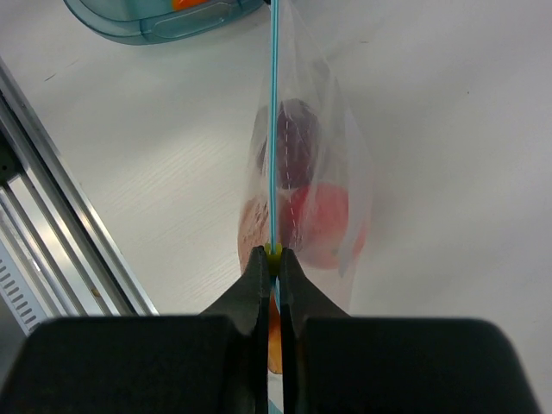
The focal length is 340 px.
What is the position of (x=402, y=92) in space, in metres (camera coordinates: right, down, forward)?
(0.145, -0.139, 0.397)

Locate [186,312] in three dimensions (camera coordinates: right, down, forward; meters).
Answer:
(-0.117, 0.129, 0.426)

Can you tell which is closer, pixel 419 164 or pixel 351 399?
pixel 351 399

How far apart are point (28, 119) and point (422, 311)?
55.6 centimetres

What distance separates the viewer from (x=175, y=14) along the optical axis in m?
0.330

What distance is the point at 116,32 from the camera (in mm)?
337

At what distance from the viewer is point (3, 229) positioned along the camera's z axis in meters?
0.440

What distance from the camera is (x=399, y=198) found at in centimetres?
40.1

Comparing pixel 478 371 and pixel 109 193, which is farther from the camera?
pixel 109 193

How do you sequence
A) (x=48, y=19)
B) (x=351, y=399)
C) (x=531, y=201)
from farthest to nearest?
(x=48, y=19), (x=531, y=201), (x=351, y=399)

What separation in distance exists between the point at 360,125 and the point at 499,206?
7.44 inches

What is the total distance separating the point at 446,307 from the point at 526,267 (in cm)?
10.4

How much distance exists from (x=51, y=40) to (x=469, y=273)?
1.955 ft

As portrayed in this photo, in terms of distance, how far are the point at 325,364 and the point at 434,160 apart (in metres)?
0.413

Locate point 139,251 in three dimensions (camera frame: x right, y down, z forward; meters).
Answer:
(-0.178, 0.052, 0.428)

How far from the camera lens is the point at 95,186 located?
1.409 feet

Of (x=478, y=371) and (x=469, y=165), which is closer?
(x=478, y=371)

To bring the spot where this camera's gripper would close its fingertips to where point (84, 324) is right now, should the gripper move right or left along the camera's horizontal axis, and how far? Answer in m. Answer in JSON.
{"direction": "left", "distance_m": 0.018}

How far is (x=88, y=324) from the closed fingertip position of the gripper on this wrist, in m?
0.117

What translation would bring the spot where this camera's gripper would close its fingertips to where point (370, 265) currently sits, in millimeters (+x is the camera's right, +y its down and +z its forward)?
(111, 46, 258)

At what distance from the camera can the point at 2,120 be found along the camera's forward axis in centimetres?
43.4

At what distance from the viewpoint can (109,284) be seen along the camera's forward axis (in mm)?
434

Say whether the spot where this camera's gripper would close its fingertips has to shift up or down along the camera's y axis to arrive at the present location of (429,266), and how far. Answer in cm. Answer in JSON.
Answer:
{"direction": "down", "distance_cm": 4.7}

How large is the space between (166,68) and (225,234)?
0.219 metres

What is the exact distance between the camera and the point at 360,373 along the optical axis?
31mm

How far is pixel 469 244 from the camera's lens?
397mm

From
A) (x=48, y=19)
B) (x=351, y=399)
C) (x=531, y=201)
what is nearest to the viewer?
(x=351, y=399)
